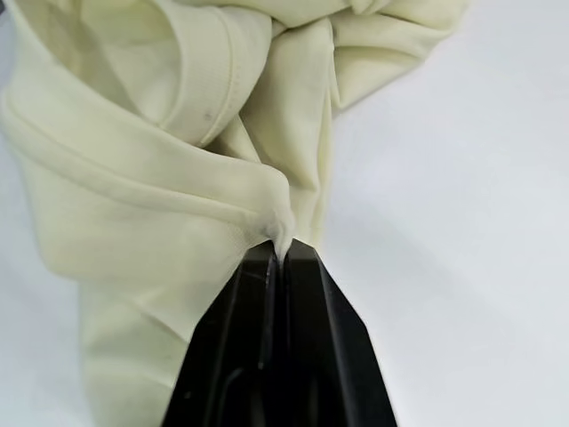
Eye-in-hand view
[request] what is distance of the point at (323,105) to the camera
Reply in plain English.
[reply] The camera sees the point at (323,105) at a depth of 4.6 inches.
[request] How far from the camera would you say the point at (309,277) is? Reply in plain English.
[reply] Relative to the camera, the point at (309,277) sits at a depth of 2.8 inches.
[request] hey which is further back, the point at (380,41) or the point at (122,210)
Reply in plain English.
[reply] Comparing the point at (122,210) and the point at (380,41), the more distant object is the point at (380,41).
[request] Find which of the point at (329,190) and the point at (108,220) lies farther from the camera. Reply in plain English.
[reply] Of the point at (329,190) and the point at (108,220), the camera is farther from the point at (329,190).
